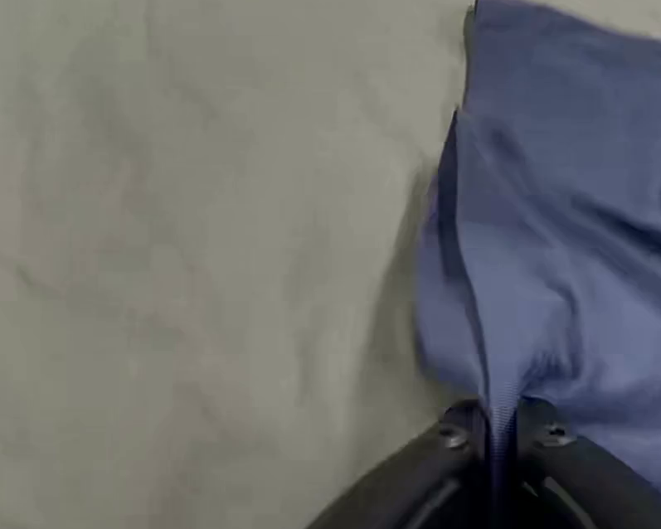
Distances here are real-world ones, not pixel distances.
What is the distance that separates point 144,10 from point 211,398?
29.2cm

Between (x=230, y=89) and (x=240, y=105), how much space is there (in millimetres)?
16

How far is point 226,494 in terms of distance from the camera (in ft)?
0.582

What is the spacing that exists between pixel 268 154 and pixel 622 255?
17.8 cm

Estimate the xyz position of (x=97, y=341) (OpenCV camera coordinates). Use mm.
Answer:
(-112, 38, 213)

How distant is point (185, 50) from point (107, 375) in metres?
0.205

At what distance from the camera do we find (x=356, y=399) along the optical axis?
18.4 cm

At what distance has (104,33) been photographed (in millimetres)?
316

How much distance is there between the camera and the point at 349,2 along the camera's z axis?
0.301 meters

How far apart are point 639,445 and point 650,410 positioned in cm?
1.4

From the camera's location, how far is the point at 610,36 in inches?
9.88

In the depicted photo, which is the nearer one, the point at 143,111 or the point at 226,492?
the point at 226,492

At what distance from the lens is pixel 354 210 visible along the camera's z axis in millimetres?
222

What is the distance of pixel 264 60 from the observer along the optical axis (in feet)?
0.913

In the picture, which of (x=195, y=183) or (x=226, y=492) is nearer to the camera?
(x=226, y=492)

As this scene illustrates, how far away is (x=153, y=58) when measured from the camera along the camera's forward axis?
11.52 inches

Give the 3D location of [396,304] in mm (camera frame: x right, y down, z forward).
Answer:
(27, 17, 199)

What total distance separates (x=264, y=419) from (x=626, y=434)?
5.39 inches

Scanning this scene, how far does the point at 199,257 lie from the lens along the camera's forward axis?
0.223 meters

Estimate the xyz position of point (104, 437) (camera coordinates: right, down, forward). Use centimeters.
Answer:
(-10.4, 7.6, 19.4)
